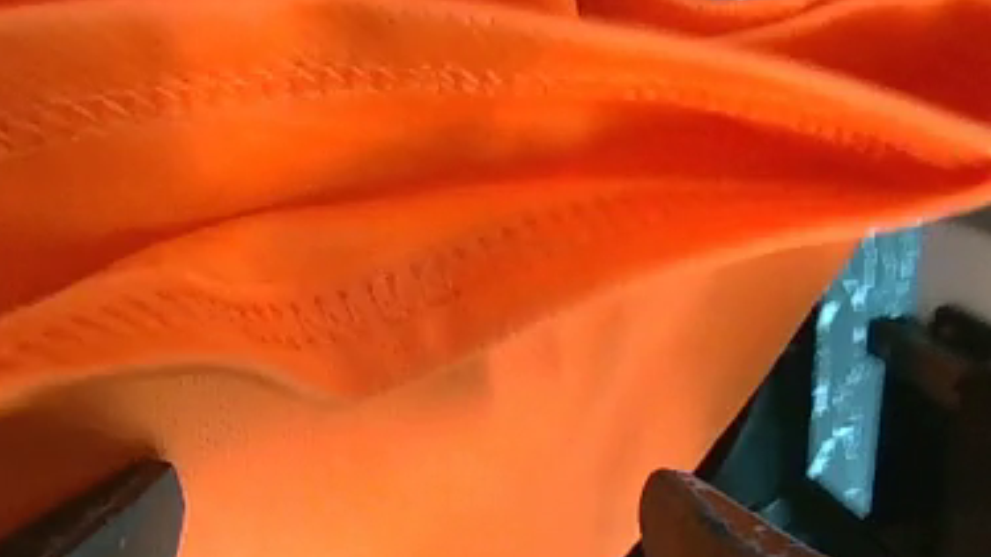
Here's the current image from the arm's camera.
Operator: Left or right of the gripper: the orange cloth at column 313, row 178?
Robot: Left.
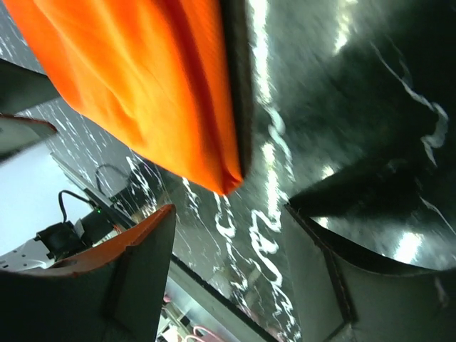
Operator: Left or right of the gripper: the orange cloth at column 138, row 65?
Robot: Left.
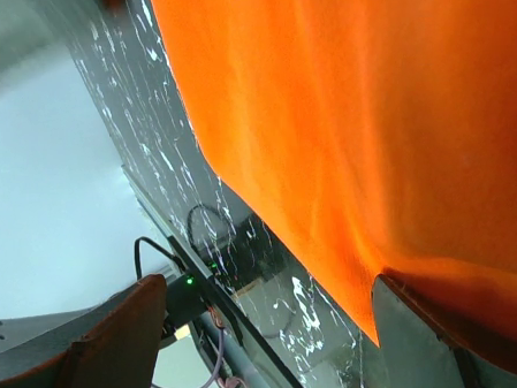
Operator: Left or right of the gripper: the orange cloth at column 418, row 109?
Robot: Right.
